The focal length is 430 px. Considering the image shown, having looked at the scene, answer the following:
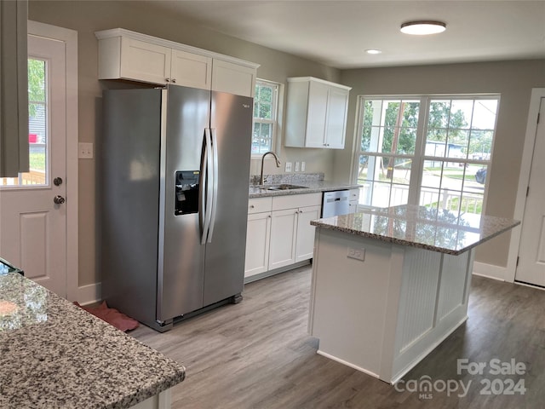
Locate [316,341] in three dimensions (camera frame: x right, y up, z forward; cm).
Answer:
(31, -97, 302)

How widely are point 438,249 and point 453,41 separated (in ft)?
8.13

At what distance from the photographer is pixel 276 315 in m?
3.42

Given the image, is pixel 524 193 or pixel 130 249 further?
pixel 524 193

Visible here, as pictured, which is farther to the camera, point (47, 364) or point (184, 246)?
point (184, 246)

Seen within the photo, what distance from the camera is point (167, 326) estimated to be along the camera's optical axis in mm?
3010

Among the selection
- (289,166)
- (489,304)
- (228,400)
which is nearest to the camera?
(228,400)

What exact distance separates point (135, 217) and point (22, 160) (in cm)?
235

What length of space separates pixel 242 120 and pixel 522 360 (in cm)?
262

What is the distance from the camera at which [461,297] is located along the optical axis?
11.2 ft

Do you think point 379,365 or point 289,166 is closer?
point 379,365

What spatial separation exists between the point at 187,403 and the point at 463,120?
14.1ft

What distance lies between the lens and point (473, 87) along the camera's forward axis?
15.6 ft

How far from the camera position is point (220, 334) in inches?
119

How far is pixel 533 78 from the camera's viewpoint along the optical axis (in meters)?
4.42

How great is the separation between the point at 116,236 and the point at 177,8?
1829mm

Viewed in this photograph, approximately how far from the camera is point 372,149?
5691mm

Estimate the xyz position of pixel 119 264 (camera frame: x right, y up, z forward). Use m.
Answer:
(-1.14, -0.45, 3.19)

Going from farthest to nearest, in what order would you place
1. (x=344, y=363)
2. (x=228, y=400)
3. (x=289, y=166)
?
(x=289, y=166), (x=344, y=363), (x=228, y=400)

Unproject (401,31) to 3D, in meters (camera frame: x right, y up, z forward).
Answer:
(1.06, 1.43, 3.52)

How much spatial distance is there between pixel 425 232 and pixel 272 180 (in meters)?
2.60

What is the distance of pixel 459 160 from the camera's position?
5000mm

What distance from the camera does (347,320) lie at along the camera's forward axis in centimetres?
267
